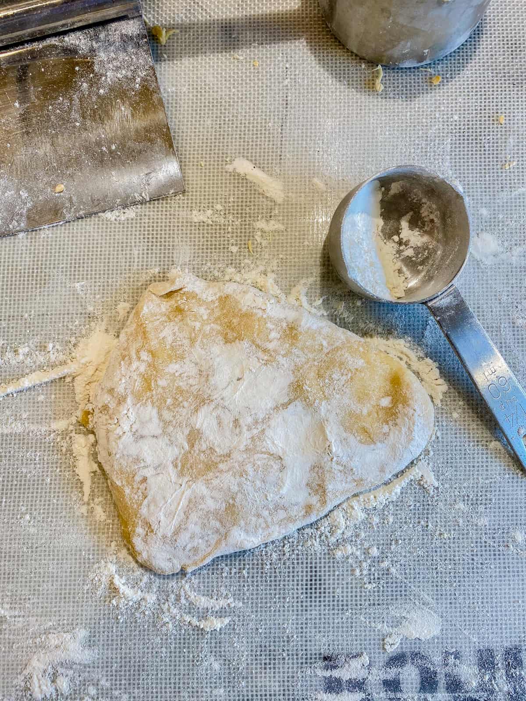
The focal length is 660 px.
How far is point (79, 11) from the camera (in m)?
0.30
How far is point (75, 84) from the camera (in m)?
0.31
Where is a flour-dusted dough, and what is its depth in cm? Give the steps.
Location: (245, 420)
Edge pixels: (99, 442), (424, 392)
Size in pixels = √((424 − 99)² + (442 − 392)²) = 329 px
True size ≈ 14.5 cm
Depth = focal length × true size ÷ size in pixels = 660 × 14.5 ÷ 329 = 29.1 cm
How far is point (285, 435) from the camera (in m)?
0.29
